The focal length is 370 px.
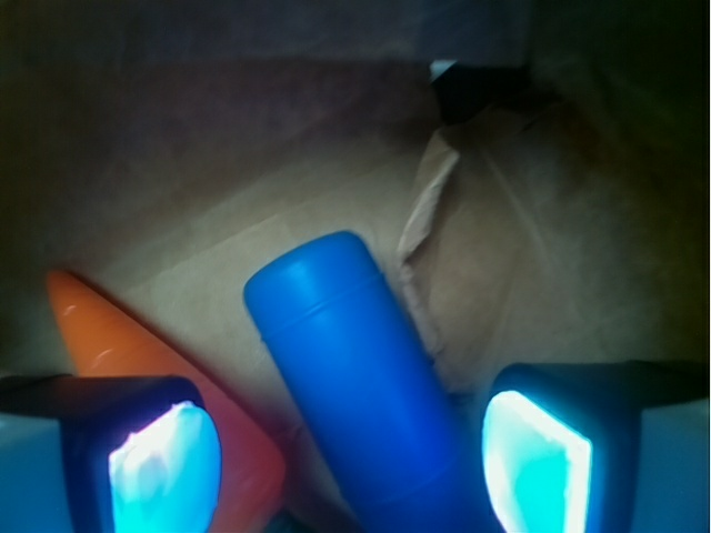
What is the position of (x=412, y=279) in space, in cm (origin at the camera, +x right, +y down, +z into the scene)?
(2.2, 0.2, 11.0)

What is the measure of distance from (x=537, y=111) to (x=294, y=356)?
0.094m

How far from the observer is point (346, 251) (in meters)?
0.085

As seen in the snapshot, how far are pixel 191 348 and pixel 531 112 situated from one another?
125mm

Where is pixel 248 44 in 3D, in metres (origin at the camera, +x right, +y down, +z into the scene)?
(-0.019, -0.049, 0.077)

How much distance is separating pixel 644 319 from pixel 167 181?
0.496 ft

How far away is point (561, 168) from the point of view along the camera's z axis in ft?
0.341

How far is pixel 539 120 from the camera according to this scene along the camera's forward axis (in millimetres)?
101

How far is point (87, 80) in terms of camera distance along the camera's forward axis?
0.083 metres

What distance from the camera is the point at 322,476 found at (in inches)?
4.24

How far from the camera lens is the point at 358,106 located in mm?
117

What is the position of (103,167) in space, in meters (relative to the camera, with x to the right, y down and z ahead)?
(-0.068, -0.030, 0.102)

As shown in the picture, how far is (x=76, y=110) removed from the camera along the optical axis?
8.8cm

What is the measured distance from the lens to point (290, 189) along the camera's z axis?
12.0 cm

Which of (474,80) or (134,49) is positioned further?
(474,80)

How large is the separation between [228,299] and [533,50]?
102 mm

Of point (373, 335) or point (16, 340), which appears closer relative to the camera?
point (373, 335)

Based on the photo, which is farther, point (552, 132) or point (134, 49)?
point (552, 132)

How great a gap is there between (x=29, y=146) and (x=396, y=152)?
4.15 inches

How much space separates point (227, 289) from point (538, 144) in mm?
104

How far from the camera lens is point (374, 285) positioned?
0.281 feet
